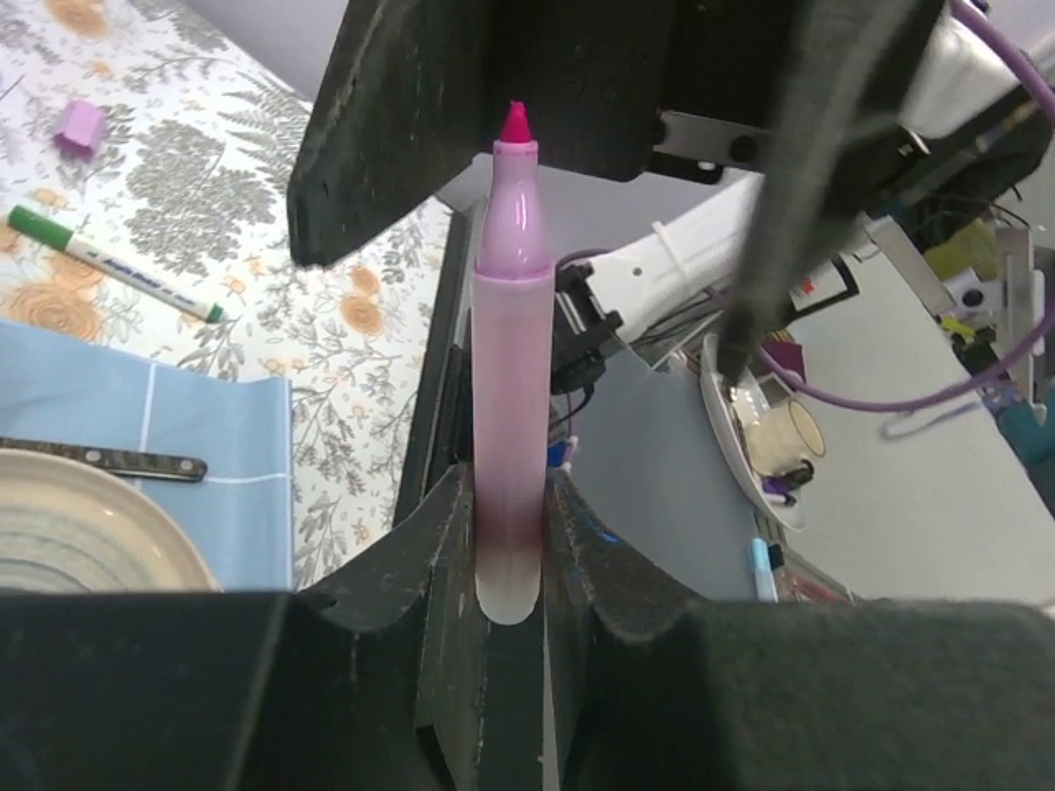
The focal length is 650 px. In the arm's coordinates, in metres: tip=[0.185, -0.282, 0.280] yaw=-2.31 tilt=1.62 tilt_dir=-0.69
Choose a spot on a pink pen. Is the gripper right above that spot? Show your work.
Pink pen: pixel (515, 264)
Going straight down, the gripper lands at: (145, 733)
Offset right in the image ≈ -0.038 m, after correcting for the viewing angle (in raw pixels, the point is right of the landing spot)
Offset up in the image ≈ -0.003 m
Image right, in the arm's axes = (cos(yaw), sin(yaw)) = (cos(-2.31), sin(-2.31)) = (-0.674, -0.739)
Image up, in the arm's axes = (-sin(yaw), cos(yaw)) = (0.739, -0.674)
Move = offset right * image right + offset up * image up = -0.038 * (-0.674, -0.739) + (-0.003) * (0.739, -0.674) = (0.023, 0.030) m
Goal = tip + move = (0.185, -0.282) + (0.023, 0.030) = (0.208, -0.252) m
Distance to move = sqrt(0.023^2 + 0.030^2) = 0.038 m
Lined up (within 0.02 m)? 0.038 >= 0.02, so no
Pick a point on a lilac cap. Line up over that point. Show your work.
Lilac cap: pixel (78, 135)
Going straight down, the gripper lands at: (145, 733)
Offset right in the image ≈ -0.175 m
Offset up in the image ≈ 0.315 m
Image right, in the arm's axes = (cos(yaw), sin(yaw)) = (cos(-2.31), sin(-2.31)) = (-0.674, -0.739)
Image up, in the arm's axes = (-sin(yaw), cos(yaw)) = (0.739, -0.674)
Move = offset right * image right + offset up * image up = -0.175 * (-0.674, -0.739) + 0.315 * (0.739, -0.674) = (0.351, -0.083) m
Goal = tip + move = (0.185, -0.282) + (0.351, -0.083) = (0.536, -0.365) m
Distance to move = sqrt(0.351^2 + (-0.083)^2) = 0.361 m
Already lined up (within 0.02 m)? 0.361 >= 0.02, so no
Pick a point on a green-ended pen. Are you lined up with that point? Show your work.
Green-ended pen: pixel (63, 243)
Going straight down, the gripper lands at: (145, 733)
Offset right in the image ≈ -0.146 m
Offset up in the image ≈ 0.235 m
Image right, in the arm's axes = (cos(yaw), sin(yaw)) = (cos(-2.31), sin(-2.31)) = (-0.674, -0.739)
Image up, in the arm's axes = (-sin(yaw), cos(yaw)) = (0.739, -0.674)
Move = offset right * image right + offset up * image up = -0.146 * (-0.674, -0.739) + 0.235 * (0.739, -0.674) = (0.272, -0.050) m
Goal = tip + move = (0.185, -0.282) + (0.272, -0.050) = (0.457, -0.332) m
Distance to move = sqrt(0.272^2 + (-0.050)^2) = 0.277 m
Lined up (within 0.02 m)? 0.277 >= 0.02, so no
